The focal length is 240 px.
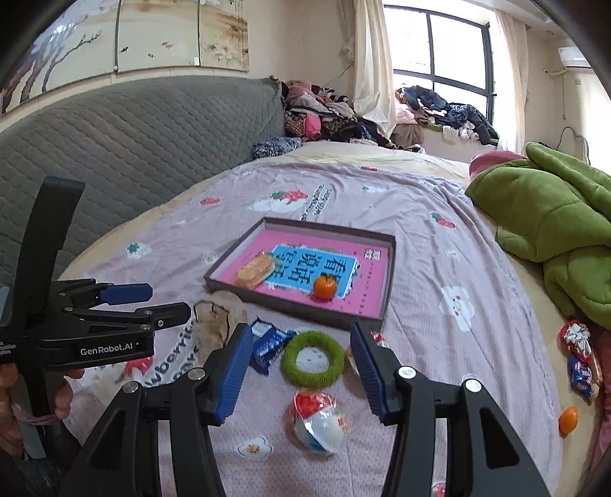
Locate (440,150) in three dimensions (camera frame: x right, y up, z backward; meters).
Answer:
(1.595, 1.364, -2.132)

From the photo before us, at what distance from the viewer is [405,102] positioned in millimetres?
2050

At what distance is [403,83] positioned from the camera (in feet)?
7.144

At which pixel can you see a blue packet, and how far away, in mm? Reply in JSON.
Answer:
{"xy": [269, 342], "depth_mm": 271}

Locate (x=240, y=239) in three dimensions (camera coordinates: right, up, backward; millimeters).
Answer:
(-131, 59, -475)

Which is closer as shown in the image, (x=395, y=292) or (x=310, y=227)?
(x=395, y=292)

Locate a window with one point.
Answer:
[450, 65]

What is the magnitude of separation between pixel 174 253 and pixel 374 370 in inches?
20.40

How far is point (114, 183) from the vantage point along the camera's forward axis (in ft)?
1.946

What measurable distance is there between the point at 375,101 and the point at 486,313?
2.399 metres

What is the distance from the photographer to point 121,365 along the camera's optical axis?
250 mm

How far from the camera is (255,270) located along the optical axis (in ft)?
1.275

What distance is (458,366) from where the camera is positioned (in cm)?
23.6

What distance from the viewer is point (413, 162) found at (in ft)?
3.696

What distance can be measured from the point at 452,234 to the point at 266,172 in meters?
0.731

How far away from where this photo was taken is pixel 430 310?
325mm

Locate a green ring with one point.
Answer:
[312, 358]

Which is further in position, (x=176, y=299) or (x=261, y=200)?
(x=261, y=200)

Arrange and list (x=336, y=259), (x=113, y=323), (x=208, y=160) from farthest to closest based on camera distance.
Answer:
(x=208, y=160), (x=336, y=259), (x=113, y=323)

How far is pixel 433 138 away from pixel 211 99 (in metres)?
2.374
